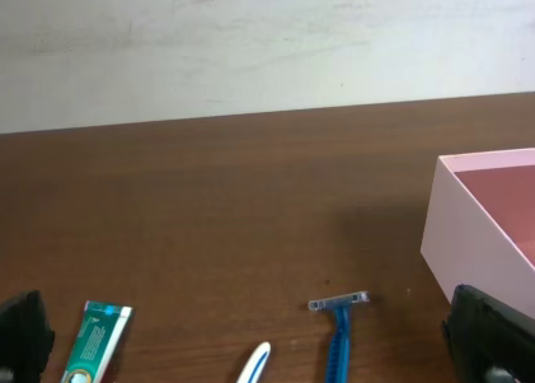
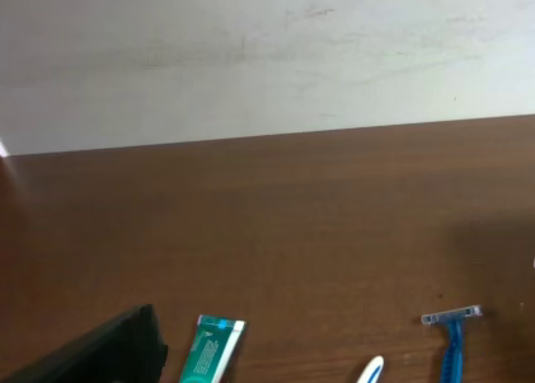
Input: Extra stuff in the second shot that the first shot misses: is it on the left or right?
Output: left
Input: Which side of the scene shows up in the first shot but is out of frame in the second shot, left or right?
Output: right
